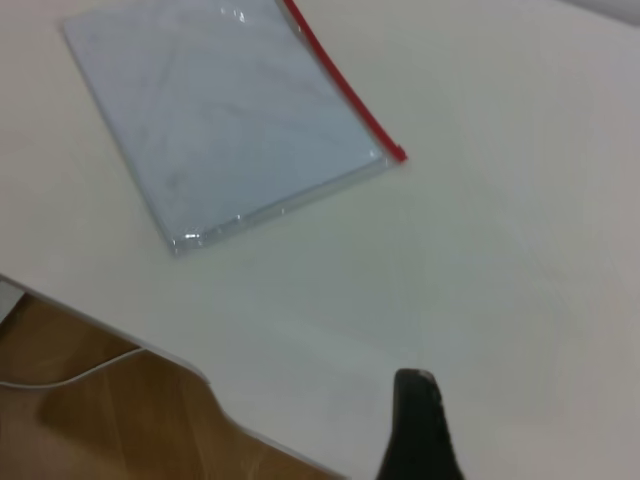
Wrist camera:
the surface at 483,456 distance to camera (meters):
0.45
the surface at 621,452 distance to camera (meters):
0.46
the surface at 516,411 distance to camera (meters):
0.47
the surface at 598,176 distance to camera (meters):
0.59
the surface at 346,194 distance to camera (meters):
0.56
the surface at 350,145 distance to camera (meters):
0.59
